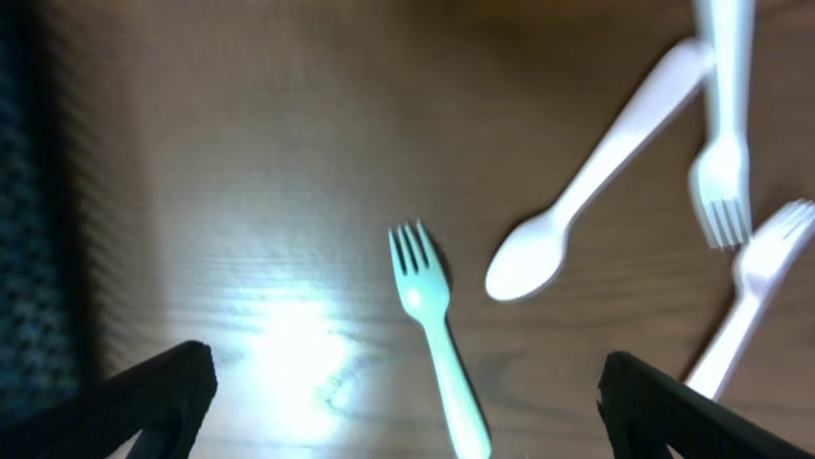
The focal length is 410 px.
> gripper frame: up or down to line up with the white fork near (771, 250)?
down
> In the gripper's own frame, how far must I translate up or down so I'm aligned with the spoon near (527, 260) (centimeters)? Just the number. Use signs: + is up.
-3.9
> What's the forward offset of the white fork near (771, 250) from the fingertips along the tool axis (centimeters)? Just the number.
13.5
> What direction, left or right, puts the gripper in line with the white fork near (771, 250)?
right
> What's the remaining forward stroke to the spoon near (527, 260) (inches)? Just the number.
5.0
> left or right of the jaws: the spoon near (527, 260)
right
